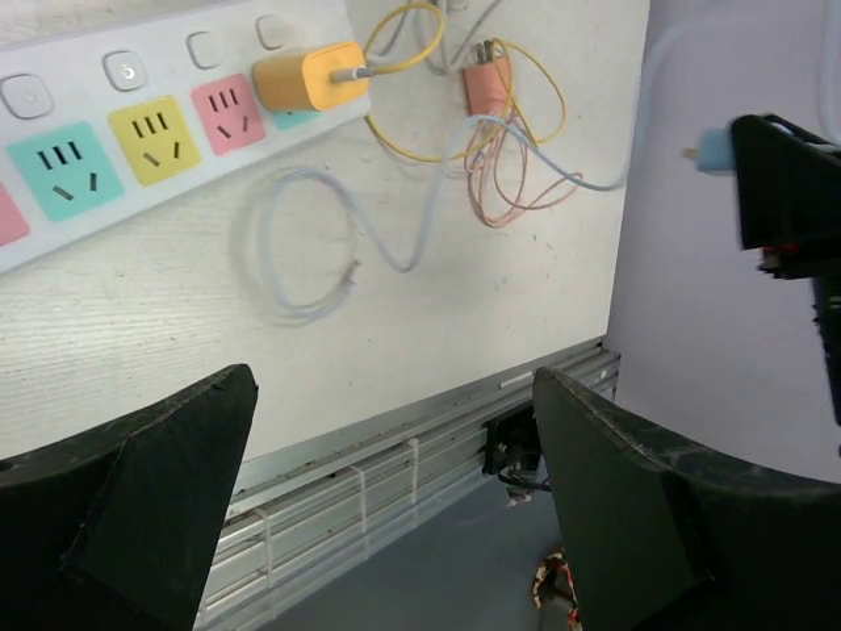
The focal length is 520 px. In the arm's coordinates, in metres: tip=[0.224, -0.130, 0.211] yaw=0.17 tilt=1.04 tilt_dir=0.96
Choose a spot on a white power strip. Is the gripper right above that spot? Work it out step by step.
White power strip: pixel (124, 117)
Where the gripper would land: (119, 299)
Error right in the picture ~ 0.000 m
Error up in the picture ~ 0.088 m
Picture right, in the arm's axes = (cos(yaw), sin(yaw)) = (cos(0.17), sin(0.17)) = (0.986, 0.169)
Picture up, in the arm's axes = (-sin(yaw), cos(yaw)) = (-0.169, 0.986)
Move = error right * picture right + error up * picture up = 0.000 * (0.986, 0.169) + 0.088 * (-0.169, 0.986) = (-0.015, 0.087) m
New position = tip + move = (0.224, -0.130) + (-0.015, 0.087) = (0.209, -0.043) m
Distance to move = sqrt((-0.015)**2 + 0.087**2) = 0.088 m
Lined up (within 0.02 m)? 0.088 >= 0.02, so no
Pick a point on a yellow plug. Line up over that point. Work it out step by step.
Yellow plug: pixel (293, 82)
Where the gripper would land: (119, 299)
Error right in the picture ~ 0.067 m
Error up in the picture ~ 0.109 m
Picture right, in the arm's axes = (cos(yaw), sin(yaw)) = (cos(0.17), sin(0.17)) = (0.986, 0.169)
Picture up, in the arm's axes = (-sin(yaw), cos(yaw)) = (-0.169, 0.986)
Move = error right * picture right + error up * picture up = 0.067 * (0.986, 0.169) + 0.109 * (-0.169, 0.986) = (0.048, 0.119) m
New position = tip + move = (0.224, -0.130) + (0.048, 0.119) = (0.272, -0.011) m
Distance to move = sqrt(0.048**2 + 0.119**2) = 0.128 m
Already lined up (within 0.02 m)? 0.128 >= 0.02, so no
